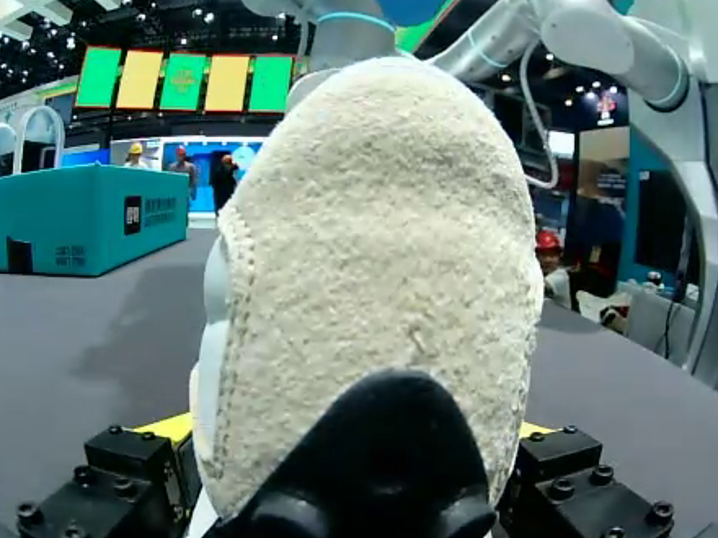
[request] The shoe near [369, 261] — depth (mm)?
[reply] 57 mm
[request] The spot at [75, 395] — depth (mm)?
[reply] 127 mm
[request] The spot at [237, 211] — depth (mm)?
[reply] 61 mm
